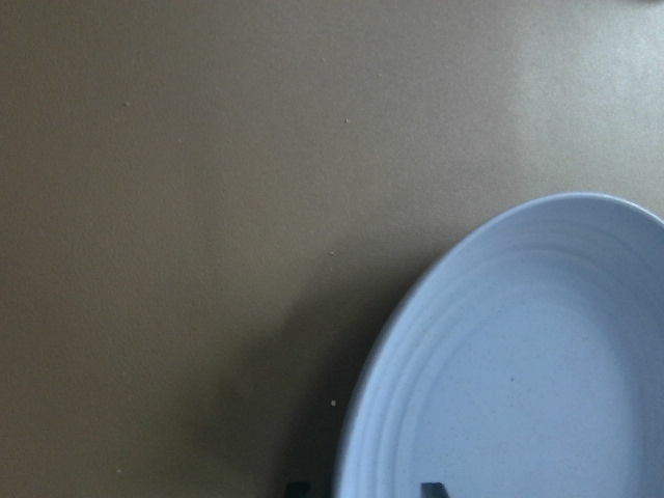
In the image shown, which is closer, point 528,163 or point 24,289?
point 24,289

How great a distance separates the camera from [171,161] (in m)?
0.155

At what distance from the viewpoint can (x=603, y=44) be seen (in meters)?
0.243

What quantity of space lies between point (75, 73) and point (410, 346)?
14.1 centimetres

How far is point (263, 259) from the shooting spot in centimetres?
16.7

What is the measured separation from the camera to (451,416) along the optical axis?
193 millimetres

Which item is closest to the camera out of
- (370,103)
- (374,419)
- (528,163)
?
(374,419)

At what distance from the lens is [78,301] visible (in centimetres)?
14.3

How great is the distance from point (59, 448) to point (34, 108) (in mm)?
100

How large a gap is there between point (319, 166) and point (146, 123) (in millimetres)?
60

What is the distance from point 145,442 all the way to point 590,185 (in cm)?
22.4

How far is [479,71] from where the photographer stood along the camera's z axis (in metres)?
0.209

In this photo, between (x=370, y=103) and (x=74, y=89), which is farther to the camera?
(x=370, y=103)

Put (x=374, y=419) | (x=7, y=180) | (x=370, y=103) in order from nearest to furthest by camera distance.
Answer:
(x=7, y=180) < (x=374, y=419) < (x=370, y=103)

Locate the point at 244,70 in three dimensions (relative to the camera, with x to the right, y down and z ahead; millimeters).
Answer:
(-30, -63, 166)

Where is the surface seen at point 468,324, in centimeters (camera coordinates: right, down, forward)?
(5.5, 2.9, 19.6)

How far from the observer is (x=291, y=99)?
6.81 inches

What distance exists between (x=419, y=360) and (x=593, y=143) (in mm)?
146

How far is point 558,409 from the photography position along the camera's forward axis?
21.9 centimetres

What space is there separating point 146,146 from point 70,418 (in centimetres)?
8.5

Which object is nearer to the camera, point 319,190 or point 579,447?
point 319,190

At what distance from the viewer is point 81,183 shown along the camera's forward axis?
14.5cm

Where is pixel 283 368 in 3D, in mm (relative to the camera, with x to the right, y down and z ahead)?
(-17, 41, 169)
